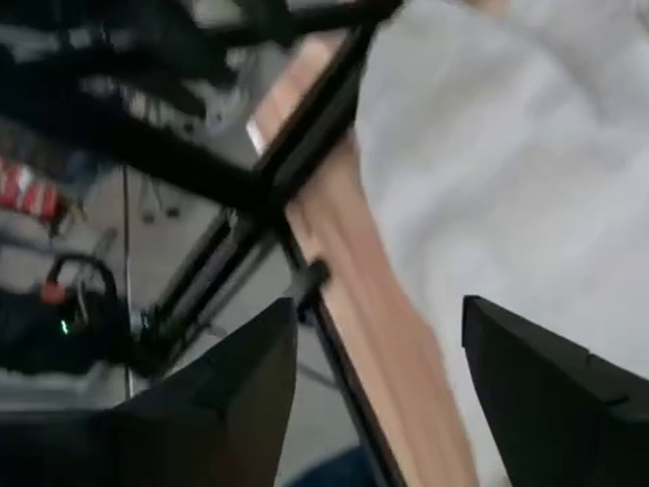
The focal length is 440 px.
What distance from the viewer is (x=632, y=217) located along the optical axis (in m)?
0.194

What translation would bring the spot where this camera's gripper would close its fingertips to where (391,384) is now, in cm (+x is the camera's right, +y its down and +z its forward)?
(2.7, 7.1, 16.5)

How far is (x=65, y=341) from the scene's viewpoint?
46.4 centimetres

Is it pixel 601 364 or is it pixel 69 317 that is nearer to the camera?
pixel 601 364

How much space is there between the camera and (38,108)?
300 millimetres

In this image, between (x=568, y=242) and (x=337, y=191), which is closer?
(x=568, y=242)

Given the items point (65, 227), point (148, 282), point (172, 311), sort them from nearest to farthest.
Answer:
1. point (172, 311)
2. point (148, 282)
3. point (65, 227)

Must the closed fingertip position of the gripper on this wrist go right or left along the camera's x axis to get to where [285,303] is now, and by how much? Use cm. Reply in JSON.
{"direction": "left", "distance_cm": 2.4}

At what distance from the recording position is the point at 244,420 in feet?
0.204

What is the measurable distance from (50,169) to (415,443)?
2496mm

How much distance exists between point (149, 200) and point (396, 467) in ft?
8.976

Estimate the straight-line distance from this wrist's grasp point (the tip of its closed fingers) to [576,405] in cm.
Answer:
5.2

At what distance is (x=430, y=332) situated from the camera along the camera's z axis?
26.5 cm

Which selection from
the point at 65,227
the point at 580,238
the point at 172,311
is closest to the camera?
the point at 580,238

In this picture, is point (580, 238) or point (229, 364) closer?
point (229, 364)

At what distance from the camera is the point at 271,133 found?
495 mm

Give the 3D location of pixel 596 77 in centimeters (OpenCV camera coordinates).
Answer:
(14.4, -8.7, 22.1)

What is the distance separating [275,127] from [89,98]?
212 mm

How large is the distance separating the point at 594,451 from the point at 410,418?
21.1 cm

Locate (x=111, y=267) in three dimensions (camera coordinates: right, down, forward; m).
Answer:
(-1.348, 0.150, 2.820)

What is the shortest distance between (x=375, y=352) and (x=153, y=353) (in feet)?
1.014

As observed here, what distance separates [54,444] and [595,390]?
0.064 meters

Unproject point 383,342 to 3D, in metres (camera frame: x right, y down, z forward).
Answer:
(0.040, 0.067, 0.290)

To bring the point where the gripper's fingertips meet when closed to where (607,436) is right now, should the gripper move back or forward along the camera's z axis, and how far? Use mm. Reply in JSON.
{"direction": "back", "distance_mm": 53}

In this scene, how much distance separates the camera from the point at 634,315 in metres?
0.184

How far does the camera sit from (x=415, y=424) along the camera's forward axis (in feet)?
0.827

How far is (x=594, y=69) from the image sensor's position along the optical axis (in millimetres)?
223
